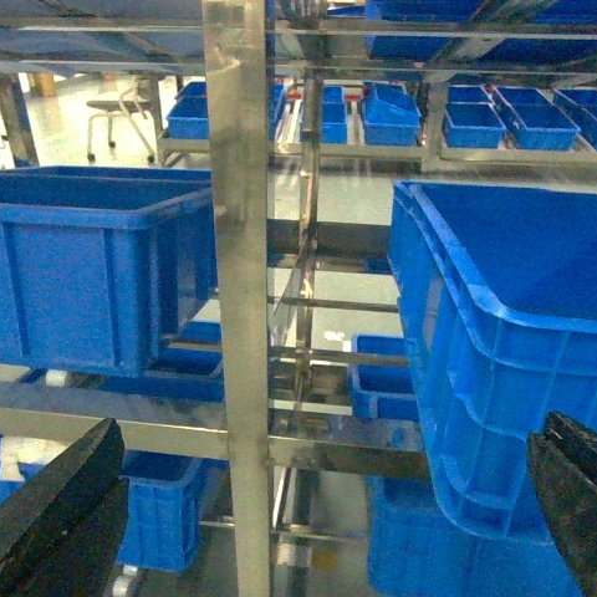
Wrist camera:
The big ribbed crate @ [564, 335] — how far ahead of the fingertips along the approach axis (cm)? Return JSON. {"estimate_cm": 15}
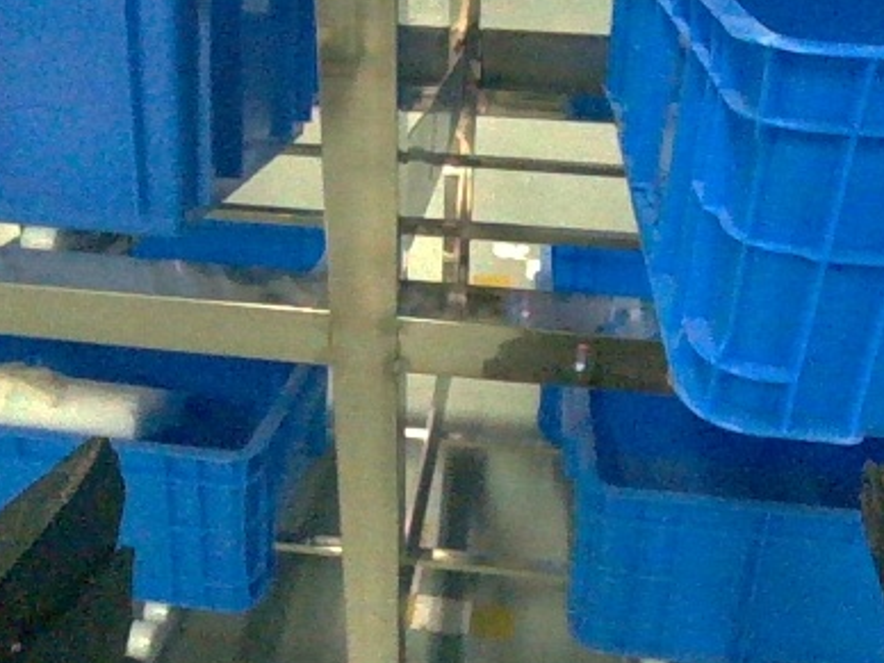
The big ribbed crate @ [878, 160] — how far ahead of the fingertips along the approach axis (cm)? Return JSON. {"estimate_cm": 22}
